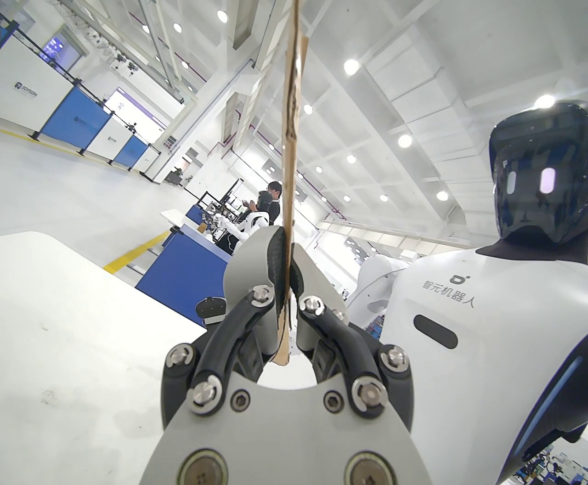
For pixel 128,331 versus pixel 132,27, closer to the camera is pixel 128,331.
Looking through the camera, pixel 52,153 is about 3.1 metres away.
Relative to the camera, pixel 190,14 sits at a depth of 4.1 metres.
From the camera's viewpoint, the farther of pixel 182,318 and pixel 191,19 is pixel 191,19.
